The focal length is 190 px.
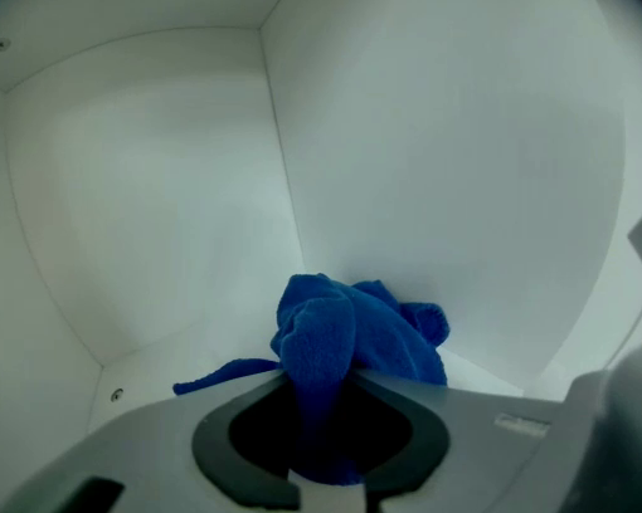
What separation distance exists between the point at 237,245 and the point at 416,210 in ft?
0.556

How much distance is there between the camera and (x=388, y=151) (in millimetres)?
107

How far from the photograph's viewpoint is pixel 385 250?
5.40 inches

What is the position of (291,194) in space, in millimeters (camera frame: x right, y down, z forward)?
(-33, -72, 213)

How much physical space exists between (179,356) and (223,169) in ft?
0.625

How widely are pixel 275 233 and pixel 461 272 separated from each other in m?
0.183

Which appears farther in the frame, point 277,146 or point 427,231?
point 277,146

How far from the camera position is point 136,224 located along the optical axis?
5.03 inches

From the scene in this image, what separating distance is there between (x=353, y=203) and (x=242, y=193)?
0.374 feet

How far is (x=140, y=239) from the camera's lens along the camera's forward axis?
132mm

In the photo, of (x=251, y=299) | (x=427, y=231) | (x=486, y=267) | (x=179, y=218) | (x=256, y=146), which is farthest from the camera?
(x=251, y=299)

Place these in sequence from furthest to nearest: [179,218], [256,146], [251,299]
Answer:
[251,299] → [256,146] → [179,218]

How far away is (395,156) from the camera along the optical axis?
10.5cm

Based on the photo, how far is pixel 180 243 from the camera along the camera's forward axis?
157 mm

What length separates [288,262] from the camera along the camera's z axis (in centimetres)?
23.7

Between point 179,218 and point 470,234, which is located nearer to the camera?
point 470,234

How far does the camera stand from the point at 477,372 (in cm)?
10.0

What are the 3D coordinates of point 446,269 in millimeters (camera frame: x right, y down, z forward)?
(75, 7, 103)

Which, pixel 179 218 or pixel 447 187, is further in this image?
pixel 179 218

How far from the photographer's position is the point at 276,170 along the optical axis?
19.9cm

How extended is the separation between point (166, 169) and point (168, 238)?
0.064 meters

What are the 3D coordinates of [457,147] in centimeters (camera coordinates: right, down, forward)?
(6.6, -5.4, 7.6)

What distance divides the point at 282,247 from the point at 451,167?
0.185 metres
